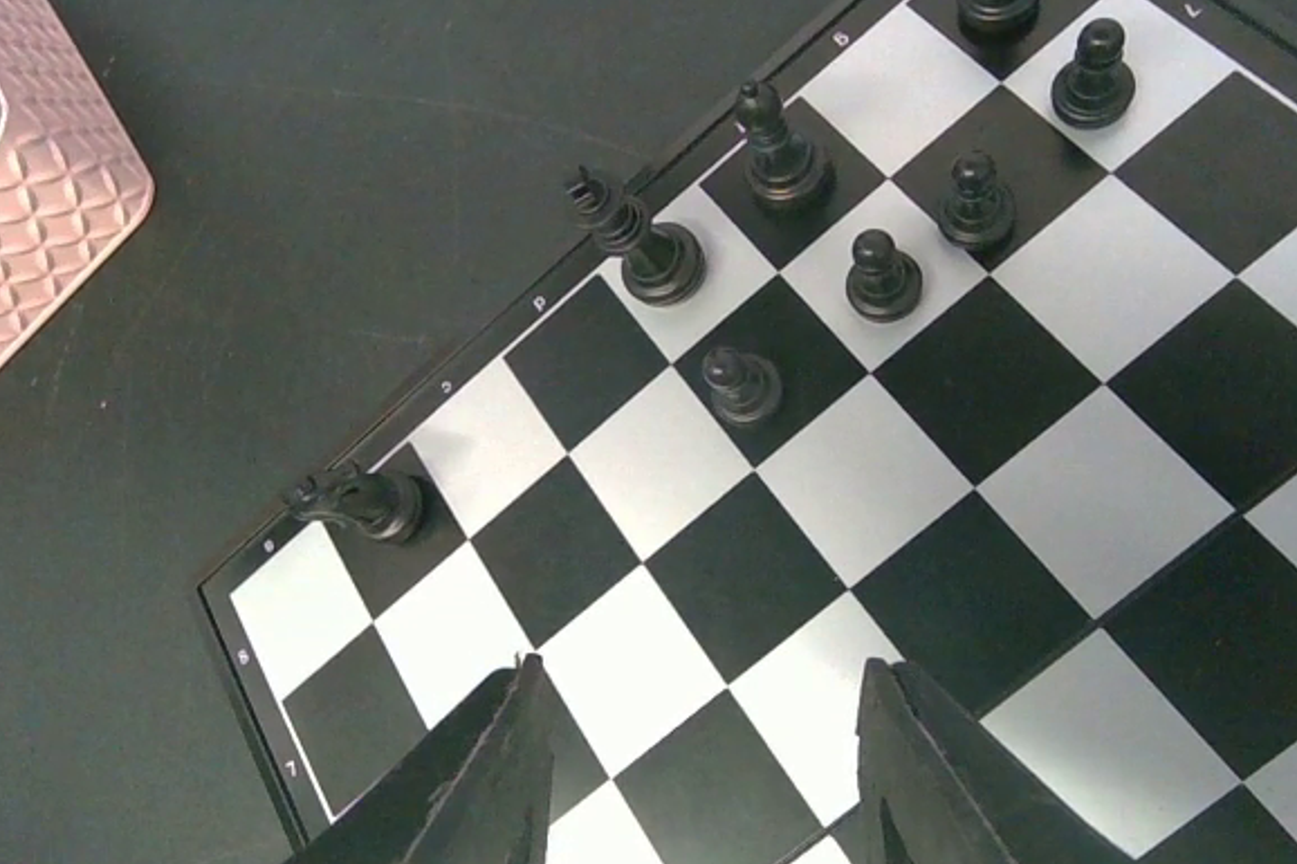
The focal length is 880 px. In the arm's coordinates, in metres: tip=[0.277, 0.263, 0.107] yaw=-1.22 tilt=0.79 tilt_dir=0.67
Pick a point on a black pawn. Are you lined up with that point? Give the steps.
Black pawn: pixel (1093, 90)
Where the gripper would land if lowered straight down: (830, 692)
Error right in the picture ≈ 0.060 m
Error up in the picture ≈ 0.114 m
Picture right, in the arm's axes = (cos(yaw), sin(yaw)) = (cos(-1.22), sin(-1.22)) = (0.344, -0.939)
Picture up, in the arm's axes = (-sin(yaw), cos(yaw)) = (0.939, 0.344)
Move = error right × picture right + error up × picture up = 0.060 × (0.344, -0.939) + 0.114 × (0.939, 0.344) = (0.128, -0.017) m
Goal = tip + move = (0.277, 0.263) + (0.128, -0.017) = (0.405, 0.246) m
Distance to move = √(0.128² + (-0.017)²) = 0.129 m
Lined up (within 0.02 m)? 0.129 ≥ 0.02, so no
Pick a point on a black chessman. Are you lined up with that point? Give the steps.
Black chessman: pixel (665, 263)
Where the gripper would land if lowered straight down: (830, 692)
Error right in the picture ≈ -0.029 m
Error up in the picture ≈ 0.089 m
Picture right, in the arm's axes = (cos(yaw), sin(yaw)) = (cos(-1.22), sin(-1.22)) = (0.344, -0.939)
Picture up, in the arm's axes = (-sin(yaw), cos(yaw)) = (0.939, 0.344)
Move = error right × picture right + error up × picture up = -0.029 × (0.344, -0.939) + 0.089 × (0.939, 0.344) = (0.074, 0.058) m
Goal = tip + move = (0.277, 0.263) + (0.074, 0.058) = (0.351, 0.321) m
Distance to move = √(0.074² + 0.058²) = 0.094 m
Lined up (within 0.02 m)? 0.094 ≥ 0.02, so no
